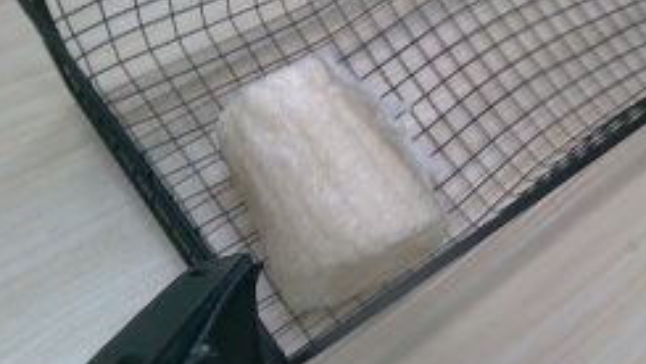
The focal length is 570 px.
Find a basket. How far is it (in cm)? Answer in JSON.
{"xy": [536, 38], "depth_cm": 31.3}
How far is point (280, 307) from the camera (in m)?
0.235
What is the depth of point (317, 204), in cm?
18.5
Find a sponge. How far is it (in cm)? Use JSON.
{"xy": [317, 154], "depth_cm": 18.9}
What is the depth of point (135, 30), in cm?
24.7
